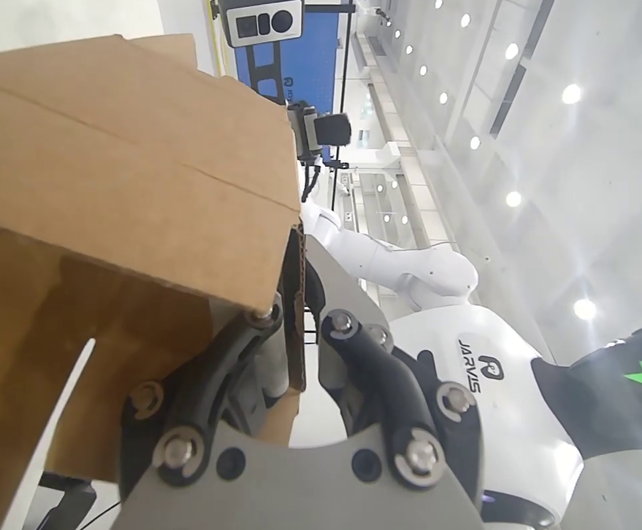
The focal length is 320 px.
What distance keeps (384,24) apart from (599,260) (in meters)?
6.406

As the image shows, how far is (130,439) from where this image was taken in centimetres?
6.5

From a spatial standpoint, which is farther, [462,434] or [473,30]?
[473,30]

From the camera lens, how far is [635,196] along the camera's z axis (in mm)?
3419

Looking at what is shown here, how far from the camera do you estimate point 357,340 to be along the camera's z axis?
86mm

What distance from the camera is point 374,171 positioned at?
670.4 centimetres

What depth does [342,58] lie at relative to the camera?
9.147 feet

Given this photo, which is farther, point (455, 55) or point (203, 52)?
point (455, 55)

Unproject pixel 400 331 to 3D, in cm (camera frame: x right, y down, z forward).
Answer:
(12.6, 10.4, 52.1)

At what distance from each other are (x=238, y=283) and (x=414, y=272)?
0.580 m

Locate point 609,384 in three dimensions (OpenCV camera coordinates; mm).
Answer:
(400, 167, 449)

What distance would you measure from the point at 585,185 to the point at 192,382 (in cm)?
518.1

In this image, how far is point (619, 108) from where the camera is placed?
341.3 centimetres

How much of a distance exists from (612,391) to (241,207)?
58.2cm

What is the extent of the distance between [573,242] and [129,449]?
17.190 ft

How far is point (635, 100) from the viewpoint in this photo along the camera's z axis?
10.647 feet

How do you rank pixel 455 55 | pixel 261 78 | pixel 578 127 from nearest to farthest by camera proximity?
pixel 261 78
pixel 578 127
pixel 455 55

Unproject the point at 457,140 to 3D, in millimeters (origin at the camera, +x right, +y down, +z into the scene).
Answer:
(2567, -2327, 5887)

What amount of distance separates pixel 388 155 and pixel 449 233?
2048 mm

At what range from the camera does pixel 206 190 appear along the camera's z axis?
0.089m

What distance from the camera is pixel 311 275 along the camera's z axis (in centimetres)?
11.1

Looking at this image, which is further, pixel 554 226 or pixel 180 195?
pixel 554 226

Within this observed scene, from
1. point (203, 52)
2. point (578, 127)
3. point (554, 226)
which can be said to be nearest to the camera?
point (203, 52)
